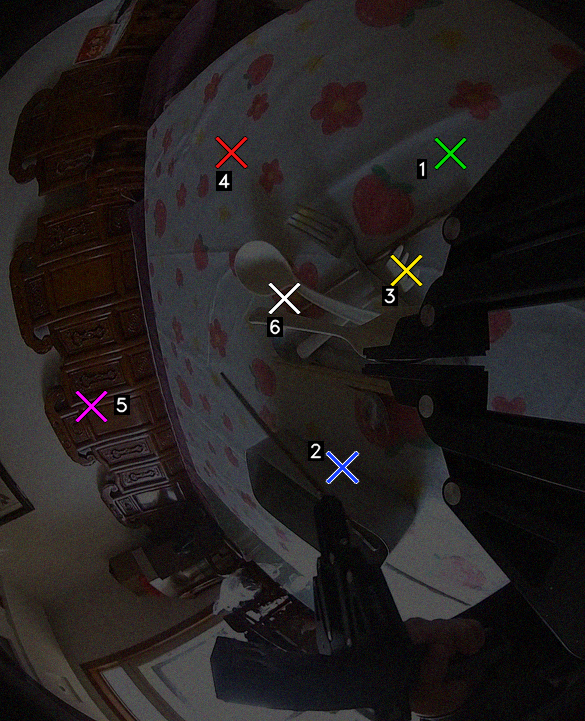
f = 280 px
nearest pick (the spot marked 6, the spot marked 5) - The spot marked 6
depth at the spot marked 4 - 25 centimeters
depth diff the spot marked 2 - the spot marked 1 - 16 centimeters
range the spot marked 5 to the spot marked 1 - 156 centimeters
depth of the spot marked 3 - 17 centimeters
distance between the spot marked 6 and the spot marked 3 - 13 centimeters
